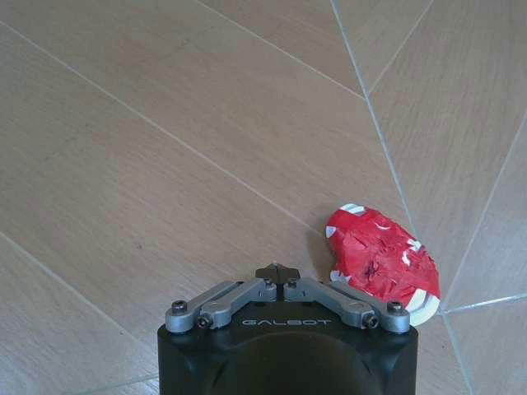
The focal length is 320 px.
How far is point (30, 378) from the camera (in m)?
0.213
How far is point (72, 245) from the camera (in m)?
0.242
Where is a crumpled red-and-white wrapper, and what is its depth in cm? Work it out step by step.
Location: (381, 263)
Edges: (325, 229), (440, 292)
Size in the image = √((440 − 325)² + (292 − 229)²) = 131 px
Actual size ≈ 9.1 cm
Distance from the camera = focal length × actual size / size in the image = 320 × 9.1 / 131 = 22.2 cm
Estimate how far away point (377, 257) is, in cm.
22.2
